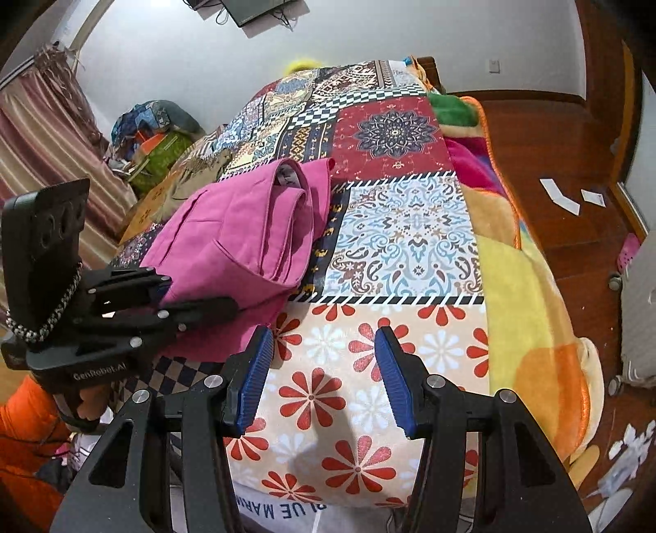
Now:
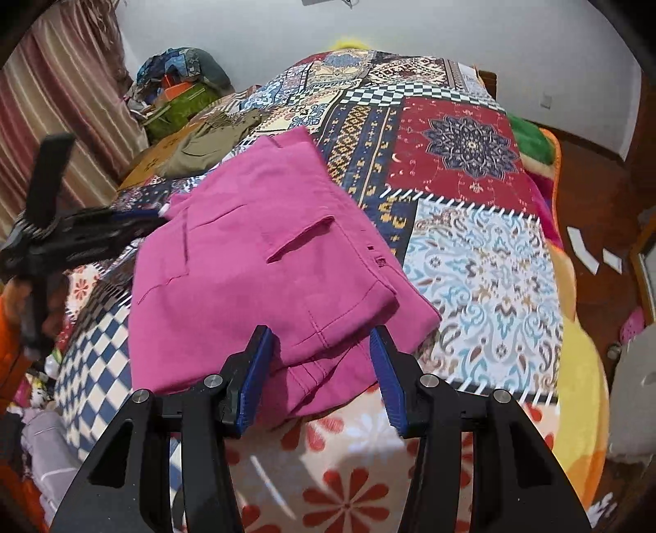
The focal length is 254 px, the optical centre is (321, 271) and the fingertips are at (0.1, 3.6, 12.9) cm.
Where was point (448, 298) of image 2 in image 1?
[370, 245]
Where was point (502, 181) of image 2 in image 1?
[421, 152]
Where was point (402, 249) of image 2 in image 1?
[338, 226]
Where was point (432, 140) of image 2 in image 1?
[361, 139]
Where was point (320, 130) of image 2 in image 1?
[274, 157]
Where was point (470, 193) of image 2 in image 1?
[393, 171]
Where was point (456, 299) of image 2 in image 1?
[376, 244]
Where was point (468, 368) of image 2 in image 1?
[392, 287]
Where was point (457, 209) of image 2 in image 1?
[381, 185]
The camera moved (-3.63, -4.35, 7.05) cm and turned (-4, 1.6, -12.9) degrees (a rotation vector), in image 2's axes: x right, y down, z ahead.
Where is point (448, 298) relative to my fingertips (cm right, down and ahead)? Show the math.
In image 1: (370, 245)
Lens distortion: too large to triangulate
Depth by eye ≈ 14.1 cm
Right of the camera ≈ 7.8 cm
Down from the camera ≈ 1.7 cm
Offset = (right, down, depth) − fingertips = (7.8, 1.7, 14.1) − (0.1, 3.6, 12.9) = (7.7, -1.9, 1.2) cm
Between the fingers? no
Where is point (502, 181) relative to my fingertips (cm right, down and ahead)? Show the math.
In image 1: (421, 152)
Lens distortion: too large to triangulate
Depth by eye ≈ 20.0 cm
Right of the camera ≈ 18.6 cm
Down from the camera ≈ -9.3 cm
Offset = (right, down, depth) − fingertips = (18.6, -9.3, 20.0) − (0.1, 3.6, 12.9) = (18.5, -12.9, 7.1) cm
Between the fingers? no
